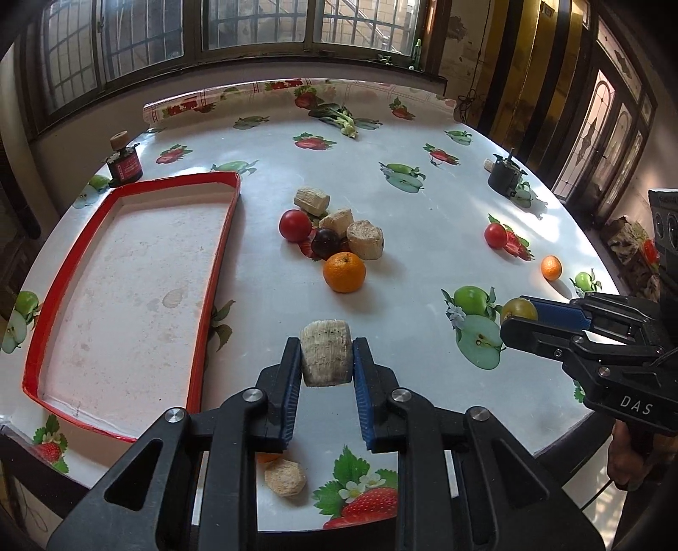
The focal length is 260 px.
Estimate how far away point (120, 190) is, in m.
0.270
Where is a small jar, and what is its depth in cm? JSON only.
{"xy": [124, 163], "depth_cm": 29.8}
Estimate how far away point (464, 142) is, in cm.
53.6
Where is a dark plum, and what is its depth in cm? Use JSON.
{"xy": [325, 242], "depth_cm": 23.7}
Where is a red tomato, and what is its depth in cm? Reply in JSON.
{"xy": [295, 226], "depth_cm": 24.6}
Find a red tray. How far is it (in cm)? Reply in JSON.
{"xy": [127, 293], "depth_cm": 20.2}
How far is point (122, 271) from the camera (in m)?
0.218
